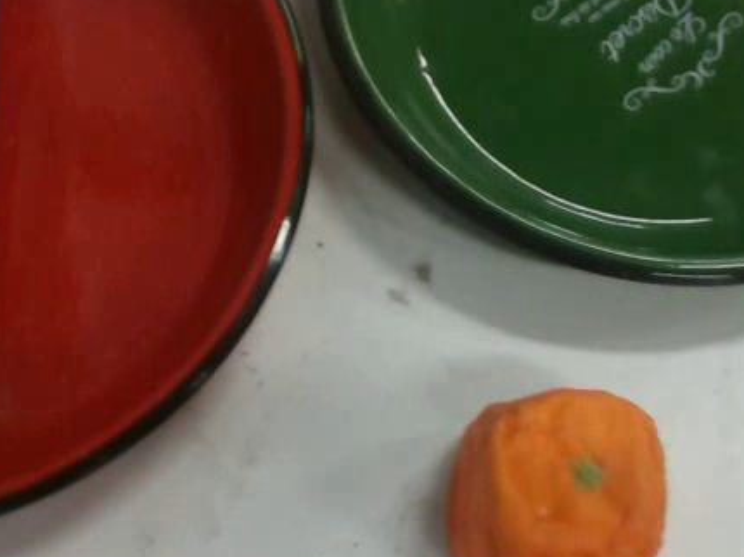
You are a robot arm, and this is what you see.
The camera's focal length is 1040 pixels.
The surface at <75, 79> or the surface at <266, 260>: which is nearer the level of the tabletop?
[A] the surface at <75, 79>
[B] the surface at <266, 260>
A
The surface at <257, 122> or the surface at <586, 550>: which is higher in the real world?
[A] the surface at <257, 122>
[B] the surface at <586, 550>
B
